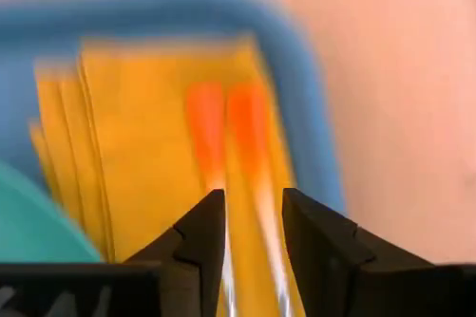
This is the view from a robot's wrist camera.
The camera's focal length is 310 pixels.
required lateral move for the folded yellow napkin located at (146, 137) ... left
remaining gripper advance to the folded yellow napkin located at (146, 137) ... 58 mm
